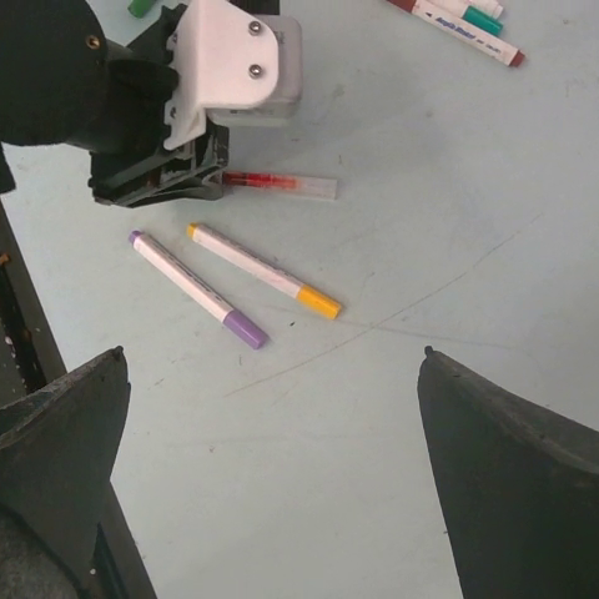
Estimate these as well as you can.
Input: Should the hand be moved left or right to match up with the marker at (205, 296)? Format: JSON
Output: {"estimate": "left"}
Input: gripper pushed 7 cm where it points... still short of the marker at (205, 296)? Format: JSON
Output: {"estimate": true}
